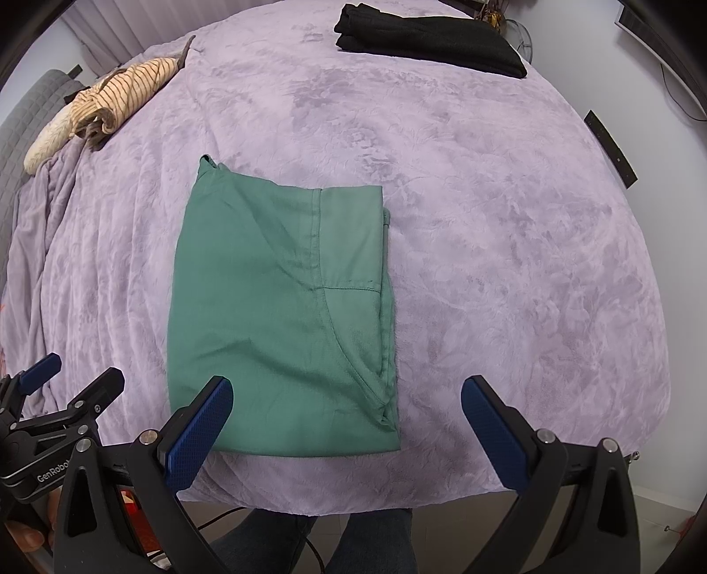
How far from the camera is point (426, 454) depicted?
0.774 ft

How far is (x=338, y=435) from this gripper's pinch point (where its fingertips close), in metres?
0.143

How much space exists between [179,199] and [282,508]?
0.466m

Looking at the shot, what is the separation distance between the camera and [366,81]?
0.374 m

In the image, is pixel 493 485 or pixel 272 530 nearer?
pixel 493 485

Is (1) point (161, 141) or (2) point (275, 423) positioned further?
(1) point (161, 141)

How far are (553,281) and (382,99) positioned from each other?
38.4cm

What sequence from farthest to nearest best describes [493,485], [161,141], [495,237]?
[161,141] > [495,237] > [493,485]

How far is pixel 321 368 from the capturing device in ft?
0.776

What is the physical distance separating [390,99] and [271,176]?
24.6 cm

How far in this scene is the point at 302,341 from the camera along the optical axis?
24.6 cm

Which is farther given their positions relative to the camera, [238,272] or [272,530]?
[272,530]

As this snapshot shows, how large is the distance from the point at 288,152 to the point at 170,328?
28.9 cm

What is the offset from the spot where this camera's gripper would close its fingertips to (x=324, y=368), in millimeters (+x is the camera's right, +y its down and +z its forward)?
(-19, 23, 107)

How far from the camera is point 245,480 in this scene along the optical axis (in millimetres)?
248

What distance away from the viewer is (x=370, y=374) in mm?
225

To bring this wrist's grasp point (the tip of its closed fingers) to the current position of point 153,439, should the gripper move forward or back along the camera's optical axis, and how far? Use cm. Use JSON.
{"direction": "back", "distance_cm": 6.7}

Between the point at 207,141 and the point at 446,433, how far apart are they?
56.9cm

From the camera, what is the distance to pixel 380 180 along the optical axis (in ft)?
1.064

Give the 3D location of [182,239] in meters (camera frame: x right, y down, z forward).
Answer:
(-0.196, -0.075, 0.280)

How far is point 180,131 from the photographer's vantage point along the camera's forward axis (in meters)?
0.404

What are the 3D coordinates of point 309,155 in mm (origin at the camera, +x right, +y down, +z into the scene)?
(-50, -208, 346)

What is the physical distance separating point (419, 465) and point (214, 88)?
0.770 m

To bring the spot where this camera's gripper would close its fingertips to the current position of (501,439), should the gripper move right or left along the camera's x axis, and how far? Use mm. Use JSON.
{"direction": "right", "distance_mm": 51}

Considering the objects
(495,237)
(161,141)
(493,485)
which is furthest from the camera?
(161,141)

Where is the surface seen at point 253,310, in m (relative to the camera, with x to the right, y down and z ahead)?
(-0.090, 0.009, 0.255)

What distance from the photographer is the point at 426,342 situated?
0.263m
